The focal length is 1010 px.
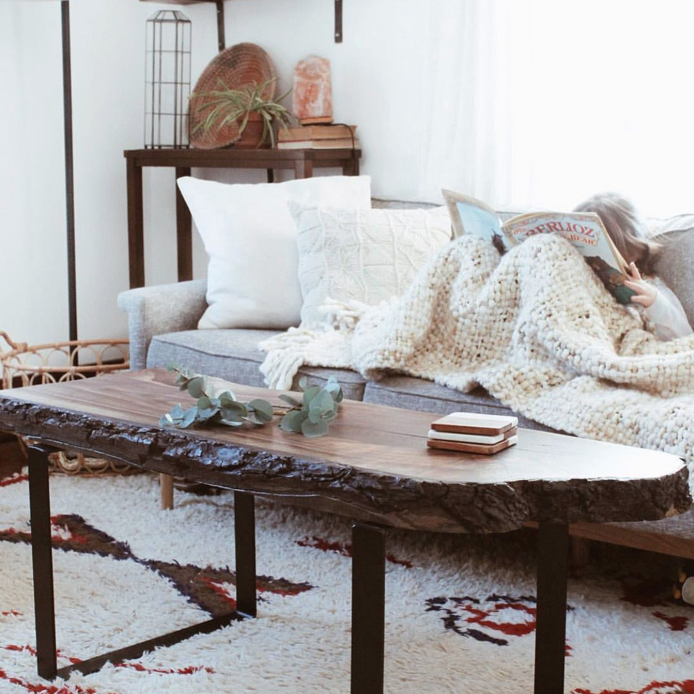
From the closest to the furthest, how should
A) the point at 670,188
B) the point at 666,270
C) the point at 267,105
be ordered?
the point at 666,270
the point at 670,188
the point at 267,105

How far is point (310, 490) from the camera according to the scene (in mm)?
1410

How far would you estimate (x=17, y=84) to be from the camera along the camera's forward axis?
3.55 m

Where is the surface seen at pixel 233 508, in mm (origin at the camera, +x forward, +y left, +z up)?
(2664, 299, -424)

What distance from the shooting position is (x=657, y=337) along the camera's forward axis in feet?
7.30

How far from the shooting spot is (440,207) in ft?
9.63

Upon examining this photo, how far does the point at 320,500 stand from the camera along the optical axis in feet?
4.62

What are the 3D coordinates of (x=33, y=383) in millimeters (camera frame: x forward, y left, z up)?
(3254, 1007, -118)

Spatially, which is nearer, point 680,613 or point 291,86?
point 680,613

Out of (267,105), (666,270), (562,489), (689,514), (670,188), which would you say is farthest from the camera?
(267,105)

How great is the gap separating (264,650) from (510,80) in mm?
1905

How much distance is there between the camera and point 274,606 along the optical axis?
2.04 meters

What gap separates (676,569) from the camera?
2074 millimetres

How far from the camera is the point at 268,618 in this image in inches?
78.1

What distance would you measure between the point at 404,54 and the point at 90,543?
1874 millimetres

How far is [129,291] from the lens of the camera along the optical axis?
9.56 ft

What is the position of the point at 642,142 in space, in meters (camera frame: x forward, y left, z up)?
(2.86, -0.84, 0.58)

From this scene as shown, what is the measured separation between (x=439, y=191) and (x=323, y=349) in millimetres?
913

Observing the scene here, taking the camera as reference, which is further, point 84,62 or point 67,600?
point 84,62

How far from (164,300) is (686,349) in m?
1.48

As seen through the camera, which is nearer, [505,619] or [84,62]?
[505,619]

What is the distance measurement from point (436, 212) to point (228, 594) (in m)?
1.30

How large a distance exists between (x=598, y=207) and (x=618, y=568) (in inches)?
32.0
